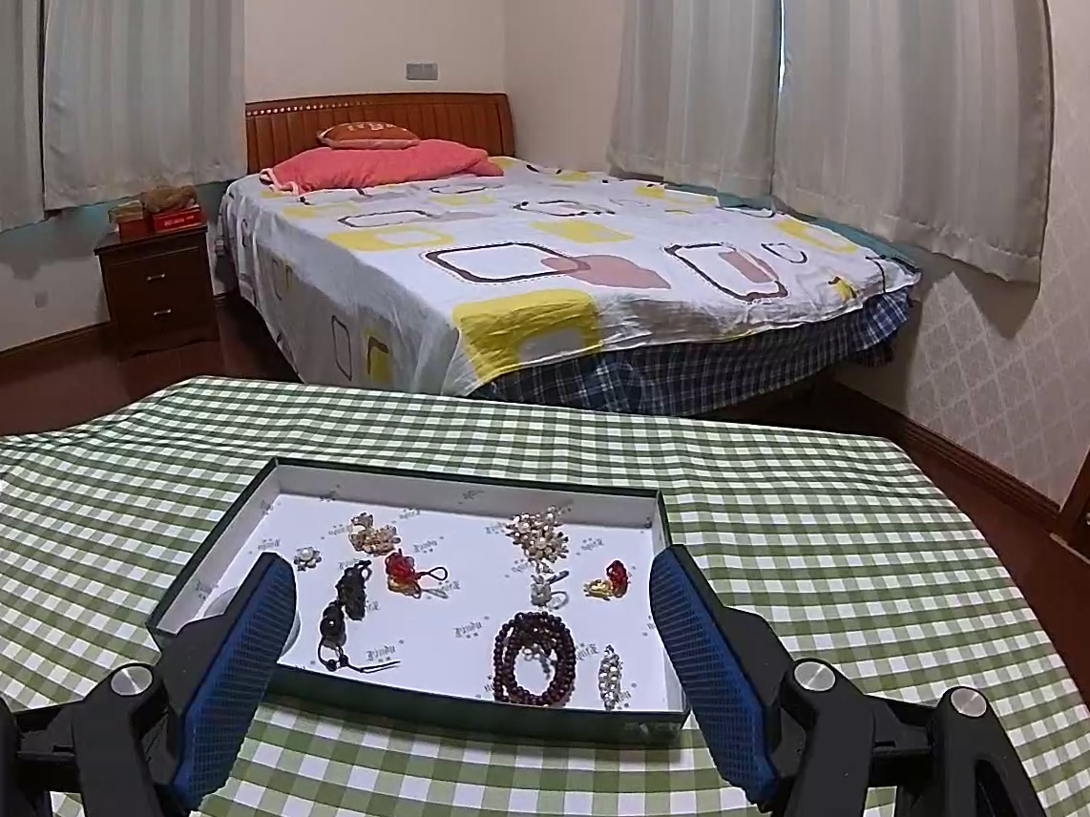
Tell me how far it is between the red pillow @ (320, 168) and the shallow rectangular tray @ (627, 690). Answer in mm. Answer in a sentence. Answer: Going straight from the red pillow @ (320, 168) to the shallow rectangular tray @ (627, 690) covers 2233 mm.
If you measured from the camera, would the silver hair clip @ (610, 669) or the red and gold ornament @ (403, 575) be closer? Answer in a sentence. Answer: Looking at the silver hair clip @ (610, 669) and the red and gold ornament @ (403, 575), what sits nearer the lens is the silver hair clip.
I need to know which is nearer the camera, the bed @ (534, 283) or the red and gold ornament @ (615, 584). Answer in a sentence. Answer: From the camera's viewpoint, the closer of the bed @ (534, 283) and the red and gold ornament @ (615, 584) is the red and gold ornament.
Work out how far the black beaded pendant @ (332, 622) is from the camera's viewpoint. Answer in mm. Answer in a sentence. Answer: The distance between the lens and the black beaded pendant @ (332, 622) is 361 mm.
